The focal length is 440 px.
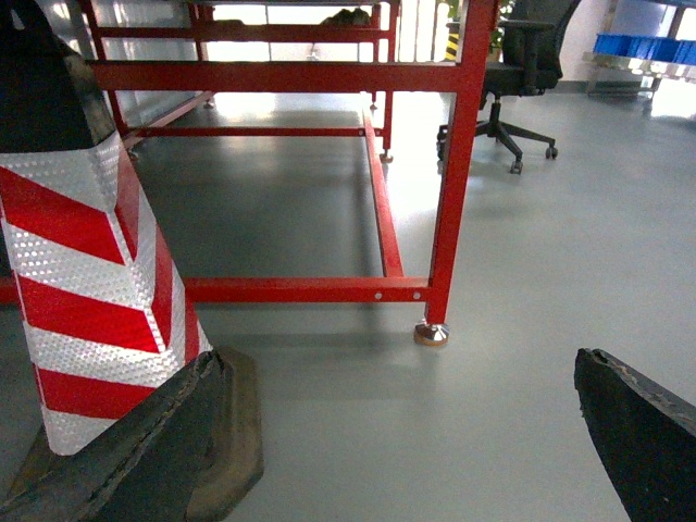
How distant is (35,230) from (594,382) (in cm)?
58.5

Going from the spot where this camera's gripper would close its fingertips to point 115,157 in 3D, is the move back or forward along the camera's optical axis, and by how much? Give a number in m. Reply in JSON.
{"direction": "forward", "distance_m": 0.438}

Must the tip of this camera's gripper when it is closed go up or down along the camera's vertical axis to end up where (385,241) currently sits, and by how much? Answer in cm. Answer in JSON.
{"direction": "up", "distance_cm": 9.3}

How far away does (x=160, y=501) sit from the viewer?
0.076 meters

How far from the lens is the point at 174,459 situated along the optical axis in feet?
0.261

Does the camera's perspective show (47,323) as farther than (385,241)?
No

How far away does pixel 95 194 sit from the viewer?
1.640ft

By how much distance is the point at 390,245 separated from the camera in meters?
1.096

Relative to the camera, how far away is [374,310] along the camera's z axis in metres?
1.099

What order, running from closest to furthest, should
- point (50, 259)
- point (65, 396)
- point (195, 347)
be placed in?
point (50, 259) < point (65, 396) < point (195, 347)

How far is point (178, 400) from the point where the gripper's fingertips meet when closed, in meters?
0.046

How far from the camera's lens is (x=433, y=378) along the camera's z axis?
89.6 centimetres

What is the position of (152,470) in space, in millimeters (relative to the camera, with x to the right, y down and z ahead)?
(-34, 34, 73)

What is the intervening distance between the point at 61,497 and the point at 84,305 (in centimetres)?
56.8

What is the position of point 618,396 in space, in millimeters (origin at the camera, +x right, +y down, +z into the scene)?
(52, 25, 85)

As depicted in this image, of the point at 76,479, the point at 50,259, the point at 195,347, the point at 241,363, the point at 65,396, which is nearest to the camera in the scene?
the point at 76,479

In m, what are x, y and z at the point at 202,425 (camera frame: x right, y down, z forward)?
(-0.031, 0.032, 0.090)

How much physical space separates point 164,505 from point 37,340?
602 mm

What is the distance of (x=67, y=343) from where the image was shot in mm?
560

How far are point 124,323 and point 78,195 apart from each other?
17.1cm

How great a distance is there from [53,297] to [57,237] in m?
0.079

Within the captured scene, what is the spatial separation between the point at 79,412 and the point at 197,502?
21.5 cm

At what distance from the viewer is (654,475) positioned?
7.8 cm

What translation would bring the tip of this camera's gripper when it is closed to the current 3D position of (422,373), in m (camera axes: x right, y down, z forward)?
(0.132, 0.194, 0.807)

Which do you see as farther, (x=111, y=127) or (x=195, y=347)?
(x=195, y=347)

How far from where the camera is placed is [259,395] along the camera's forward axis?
2.799 ft

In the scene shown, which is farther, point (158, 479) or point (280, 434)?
point (280, 434)
